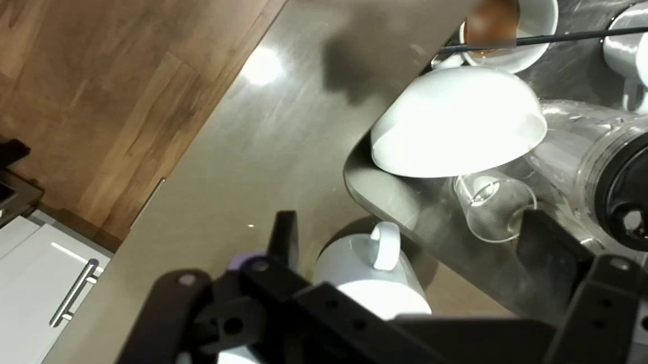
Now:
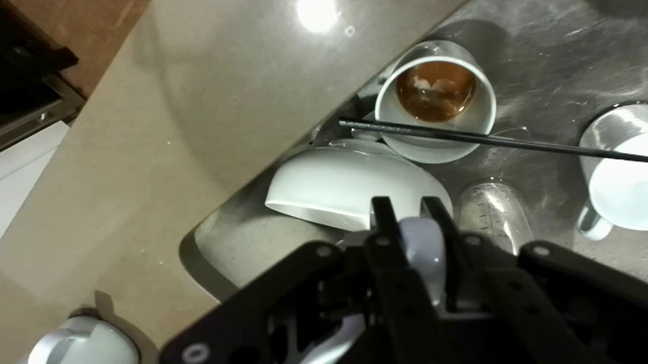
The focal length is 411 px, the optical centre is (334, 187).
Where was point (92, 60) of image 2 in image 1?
[46, 146]
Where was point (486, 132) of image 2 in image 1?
[552, 32]
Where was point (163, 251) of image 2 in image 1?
[328, 175]
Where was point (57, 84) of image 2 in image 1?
[8, 180]
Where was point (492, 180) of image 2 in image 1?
hidden
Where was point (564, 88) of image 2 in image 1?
[582, 3]
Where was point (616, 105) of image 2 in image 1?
[622, 9]
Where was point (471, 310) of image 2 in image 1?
on the gripper
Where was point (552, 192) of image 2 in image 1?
[587, 98]
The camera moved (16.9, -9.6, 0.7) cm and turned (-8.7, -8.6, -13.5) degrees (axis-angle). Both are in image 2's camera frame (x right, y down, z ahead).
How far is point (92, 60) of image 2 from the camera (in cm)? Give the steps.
Match in image 1: (46, 146)
Lens distortion: small
With the camera's turn undone = (46, 146) rotated by (8.7, 8.6, 13.5) degrees = (144, 32)
Parallax in x = 144 − 92 = 52 px
Pixels from centre = 144 − 334 = -190 px
Depth = (focal length × move right − pixels from centre × move ahead) / parallax = (411 × 16.9 − (-190) × 0.7) / 52 = (6945.9 − (-133)) / 52 = 7078.9 / 52 = 136.1 cm
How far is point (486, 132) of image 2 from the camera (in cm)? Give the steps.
Match in image 1: (552, 32)
Lens distortion: small
With the camera's turn undone = (552, 32) rotated by (8.7, 8.6, 13.5) degrees = (703, 9)
Parallax in x = 703 − 486 = 217 px
Pixels from centre = 703 − 334 = 369 px
Depth = (focal length × move right − pixels from centre × move ahead) / parallax = (411 × 16.9 − 369 × 0.7) / 217 = (6945.9 − 258.3) / 217 = 6687.6 / 217 = 30.8 cm
